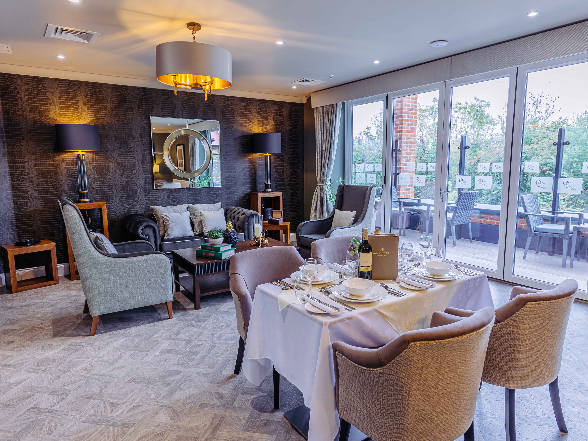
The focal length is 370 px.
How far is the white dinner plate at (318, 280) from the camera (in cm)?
210.7
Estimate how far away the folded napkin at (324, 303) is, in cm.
176.7
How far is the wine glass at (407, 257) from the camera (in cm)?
228.7
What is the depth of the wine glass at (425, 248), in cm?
237.9
